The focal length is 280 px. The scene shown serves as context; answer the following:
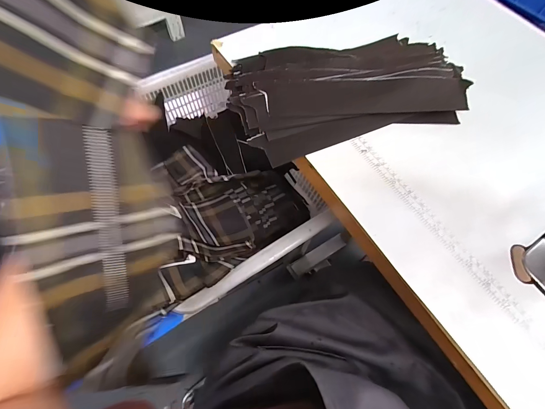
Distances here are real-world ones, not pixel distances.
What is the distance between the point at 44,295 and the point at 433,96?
0.494 meters

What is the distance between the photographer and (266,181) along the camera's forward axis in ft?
1.824

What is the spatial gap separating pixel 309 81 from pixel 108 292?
1.134 feet

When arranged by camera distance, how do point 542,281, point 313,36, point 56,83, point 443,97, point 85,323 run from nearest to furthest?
point 56,83 < point 85,323 < point 542,281 < point 443,97 < point 313,36

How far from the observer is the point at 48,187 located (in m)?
0.198

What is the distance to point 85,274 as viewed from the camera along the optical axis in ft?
0.745

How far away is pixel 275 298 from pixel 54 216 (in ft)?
3.049

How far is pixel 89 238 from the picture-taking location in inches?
8.97

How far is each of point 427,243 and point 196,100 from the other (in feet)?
1.862

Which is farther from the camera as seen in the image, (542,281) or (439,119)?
(439,119)

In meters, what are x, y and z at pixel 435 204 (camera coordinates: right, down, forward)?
(0.243, 0.000, 0.413)

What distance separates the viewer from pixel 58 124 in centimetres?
19.8

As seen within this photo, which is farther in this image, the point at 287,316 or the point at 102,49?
the point at 287,316

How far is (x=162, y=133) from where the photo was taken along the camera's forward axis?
63.0 cm

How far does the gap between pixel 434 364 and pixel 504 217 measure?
0.756 ft

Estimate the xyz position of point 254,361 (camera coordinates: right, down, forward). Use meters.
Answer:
(-0.023, 0.207, 0.365)

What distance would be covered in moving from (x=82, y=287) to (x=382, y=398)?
275mm

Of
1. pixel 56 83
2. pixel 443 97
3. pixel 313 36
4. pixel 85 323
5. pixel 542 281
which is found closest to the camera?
pixel 56 83

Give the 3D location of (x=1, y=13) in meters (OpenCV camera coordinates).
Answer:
(-0.168, -0.119, 0.172)

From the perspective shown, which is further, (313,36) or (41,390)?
(313,36)

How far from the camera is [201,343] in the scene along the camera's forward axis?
33.02 inches

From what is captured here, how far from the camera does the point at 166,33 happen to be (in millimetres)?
1529

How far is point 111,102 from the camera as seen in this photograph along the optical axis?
0.693ft
